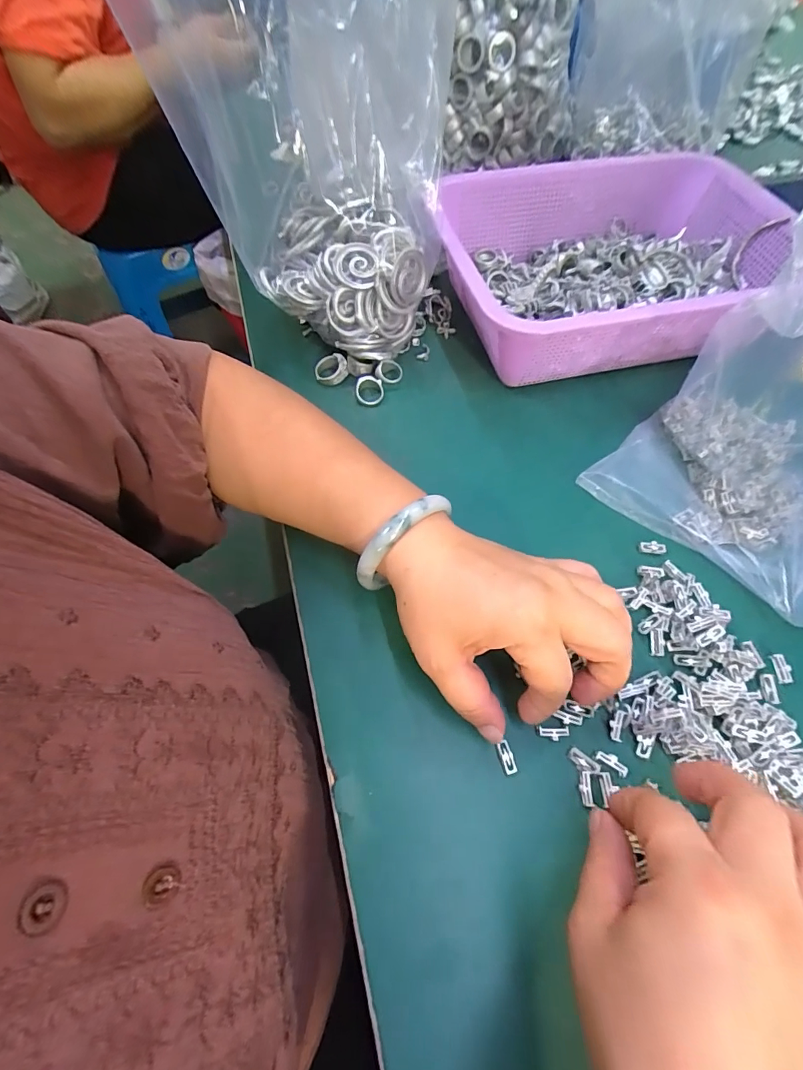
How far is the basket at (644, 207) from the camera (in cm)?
39.3
